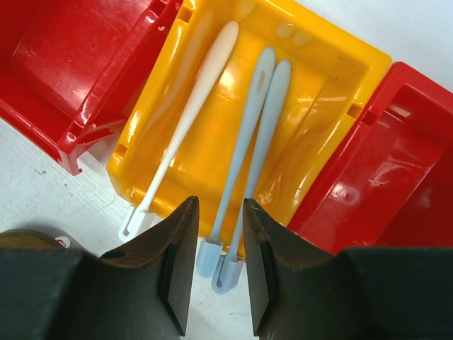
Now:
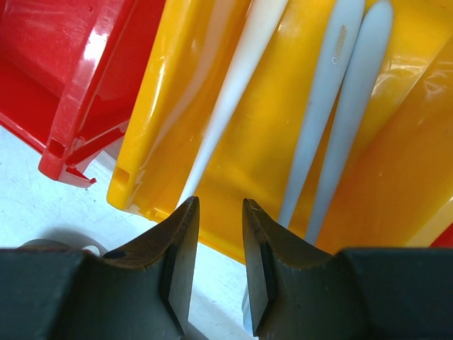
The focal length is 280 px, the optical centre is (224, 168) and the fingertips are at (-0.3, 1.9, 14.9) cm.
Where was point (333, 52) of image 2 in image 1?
[257, 87]
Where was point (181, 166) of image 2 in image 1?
[152, 160]
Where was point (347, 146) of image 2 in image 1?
[266, 148]
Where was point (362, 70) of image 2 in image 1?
[274, 101]
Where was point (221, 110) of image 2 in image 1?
[184, 122]
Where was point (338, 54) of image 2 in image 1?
[260, 88]
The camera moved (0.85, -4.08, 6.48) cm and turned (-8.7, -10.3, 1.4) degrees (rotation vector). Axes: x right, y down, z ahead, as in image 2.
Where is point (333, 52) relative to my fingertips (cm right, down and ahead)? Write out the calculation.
Same point in image 1: (257, 87)
Lens distortion: small, but the point shifts too little to triangulate reliably
Depth by eye ≈ 13.4 cm
Right of the camera = (x − centre x) × depth / focal length = (333 − 224) × 13.4 / 280 = 5.2 cm
Down from the camera = (y − centre y) × depth / focal length = (52 − 168) × 13.4 / 280 = -5.6 cm
Offset = (right, down, depth) − fingertips = (5.2, -5.6, 13.4) − (-0.3, 1.9, 14.9) = (5.5, -7.5, -1.5) cm
Between the fingers? no
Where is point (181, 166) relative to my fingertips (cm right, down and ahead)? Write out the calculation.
Same point in image 1: (152, 160)
Lens distortion: small
Without the rotation = (152, 160) rotated by (8.7, 10.3, -1.4) degrees = (203, 119)
Shift in y = 119 − 166 = -47 px
Pixels from centre = 119 − 168 = -49 px
Depth = (focal length × move down − pixels from centre × move ahead) / shift = (280 × (-4.08) − (-49) × 6.48) / (-47) = (-1142.4 − (-317.52)) / (-47) = -824.88 / (-47) = 17.6 cm
Right of the camera = (x − centre x) × depth / focal length = (181 − 224) × 17.6 / 280 = -2.7 cm
Down from the camera = (y − centre y) × depth / focal length = (166 − 168) × 17.6 / 280 = -0.1 cm
Offset = (right, down, depth) − fingertips = (-2.7, -0.1, 17.6) − (-0.3, 1.9, 14.9) = (-2.4, -2.0, 2.7) cm
Between the fingers? no
